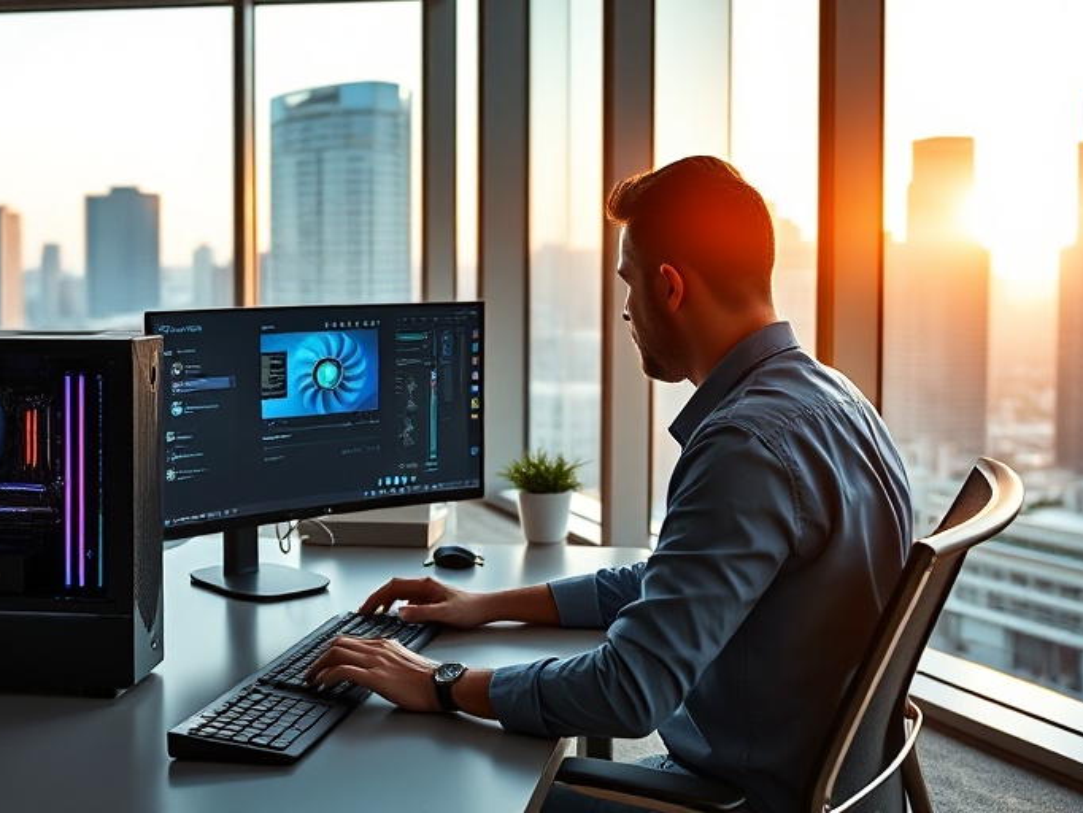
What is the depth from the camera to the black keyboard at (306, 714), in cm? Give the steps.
Edge pixels: (193, 761), (399, 618)
Actual span parallel to the image plane ≈ 31.3 cm
Apparent span = √((399 − 193)² + (761 − 618)²) = 251 px
Focal length ≈ 1270 px
Distance = focal length × actual span ÷ apparent span = 1270 × 31.3 ÷ 251 = 158.4 cm
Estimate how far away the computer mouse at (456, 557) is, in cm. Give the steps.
Edge pixels: (428, 560), (484, 560)
Actual span parallel to the image plane ≈ 11.0 cm
Apparent span = 484 − 428 = 56 px
Distance = focal length × actual span ÷ apparent span = 1270 × 11.0 ÷ 56 = 249.5 cm
